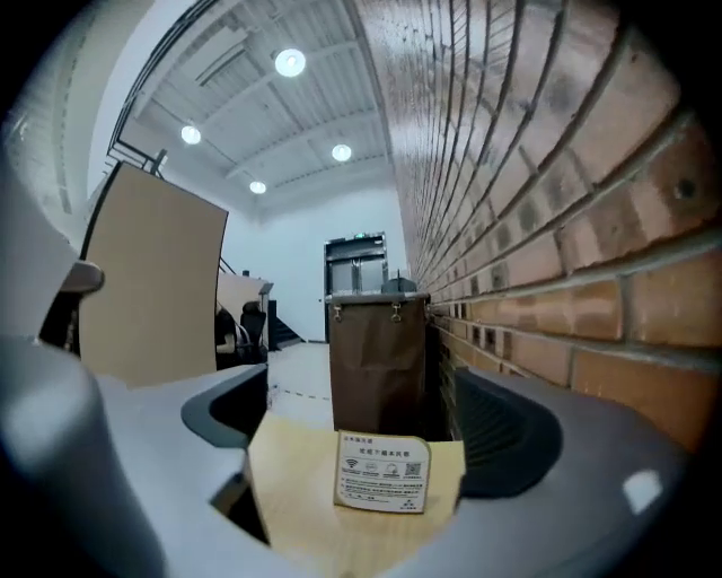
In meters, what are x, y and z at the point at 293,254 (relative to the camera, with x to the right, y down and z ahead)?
(-1.991, -0.950, 4.912)

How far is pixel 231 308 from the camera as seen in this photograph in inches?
107.52

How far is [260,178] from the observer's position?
473.9 centimetres

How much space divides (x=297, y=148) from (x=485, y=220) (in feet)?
18.523

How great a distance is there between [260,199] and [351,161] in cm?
370.0

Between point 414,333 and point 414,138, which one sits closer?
point 414,333

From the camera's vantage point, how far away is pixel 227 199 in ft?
13.823

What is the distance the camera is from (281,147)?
139.81 inches

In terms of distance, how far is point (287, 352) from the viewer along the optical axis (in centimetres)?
350.6

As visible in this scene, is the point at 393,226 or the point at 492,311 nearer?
the point at 492,311

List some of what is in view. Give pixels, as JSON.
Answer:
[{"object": "card stand", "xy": [384, 473]}]

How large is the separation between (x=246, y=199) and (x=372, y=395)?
686.4cm

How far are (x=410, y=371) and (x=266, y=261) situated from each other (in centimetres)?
568.2

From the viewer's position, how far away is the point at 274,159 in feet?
13.543

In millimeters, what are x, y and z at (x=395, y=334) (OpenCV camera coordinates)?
(126, 173, 581)

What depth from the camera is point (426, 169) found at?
65.4 cm

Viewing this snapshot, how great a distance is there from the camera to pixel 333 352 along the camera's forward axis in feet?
2.115
